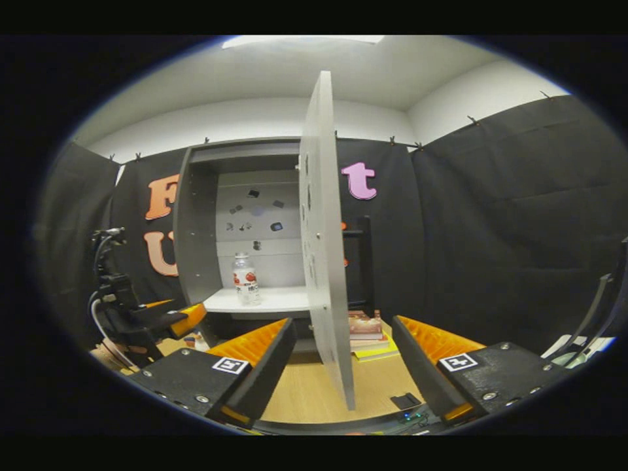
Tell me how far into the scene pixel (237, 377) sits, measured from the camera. 6.3 cm
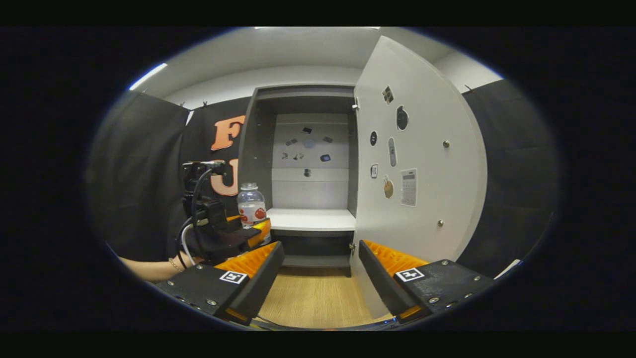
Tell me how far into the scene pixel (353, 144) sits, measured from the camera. 66.3 cm
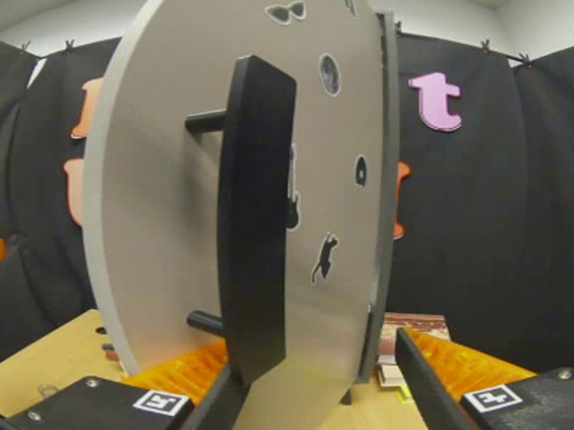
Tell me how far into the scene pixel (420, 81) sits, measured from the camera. 94.5 cm
